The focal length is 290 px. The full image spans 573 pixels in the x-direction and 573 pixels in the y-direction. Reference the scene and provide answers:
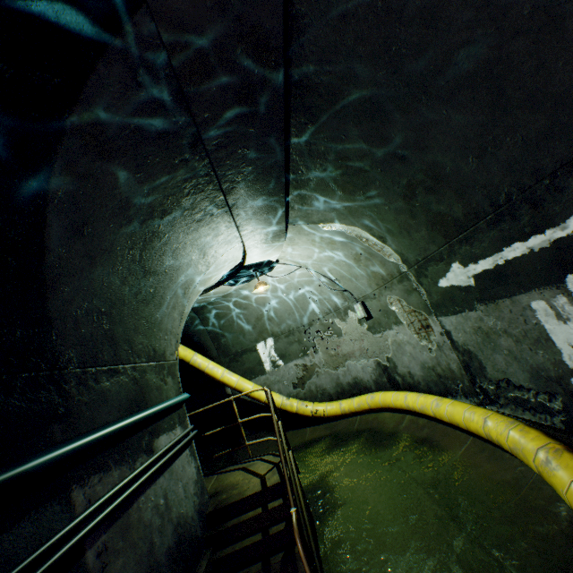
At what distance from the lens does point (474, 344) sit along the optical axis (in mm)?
4297

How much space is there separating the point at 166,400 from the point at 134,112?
3448 millimetres

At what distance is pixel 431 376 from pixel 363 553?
3355 mm

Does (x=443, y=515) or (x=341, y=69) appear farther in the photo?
(x=443, y=515)

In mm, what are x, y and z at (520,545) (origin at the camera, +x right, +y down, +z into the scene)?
(2289, 2534, 2801)

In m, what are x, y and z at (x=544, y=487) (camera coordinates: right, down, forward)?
(2.86, 2.22, 3.17)

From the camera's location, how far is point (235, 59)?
206 centimetres

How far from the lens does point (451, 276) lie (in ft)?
13.6

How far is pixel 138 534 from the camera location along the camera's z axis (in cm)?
271

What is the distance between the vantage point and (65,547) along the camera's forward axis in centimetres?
185

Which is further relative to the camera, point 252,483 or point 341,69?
point 252,483

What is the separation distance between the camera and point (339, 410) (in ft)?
26.2

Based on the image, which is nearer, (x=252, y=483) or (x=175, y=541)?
(x=175, y=541)

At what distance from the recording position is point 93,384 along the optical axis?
2730 mm

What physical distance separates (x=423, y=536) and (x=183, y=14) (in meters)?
5.56

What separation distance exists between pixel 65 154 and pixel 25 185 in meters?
0.33

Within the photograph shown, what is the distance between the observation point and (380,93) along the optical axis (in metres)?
2.60

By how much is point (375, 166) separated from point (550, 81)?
5.63 ft

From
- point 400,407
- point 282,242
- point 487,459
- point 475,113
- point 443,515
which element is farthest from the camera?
point 400,407

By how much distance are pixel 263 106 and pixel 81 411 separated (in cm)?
312

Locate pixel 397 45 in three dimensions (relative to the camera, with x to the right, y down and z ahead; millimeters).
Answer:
(846, -1847, 2193)

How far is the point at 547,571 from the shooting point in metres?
2.49

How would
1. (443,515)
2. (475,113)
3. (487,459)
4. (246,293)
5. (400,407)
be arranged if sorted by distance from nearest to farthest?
1. (475,113)
2. (443,515)
3. (487,459)
4. (400,407)
5. (246,293)
